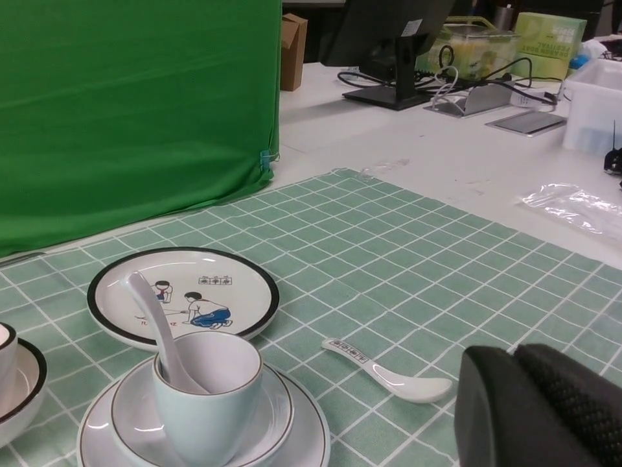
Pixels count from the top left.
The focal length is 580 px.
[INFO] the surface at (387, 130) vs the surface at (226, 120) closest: the surface at (226, 120)
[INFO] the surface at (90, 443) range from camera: 40 cm
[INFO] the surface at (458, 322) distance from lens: 64 cm
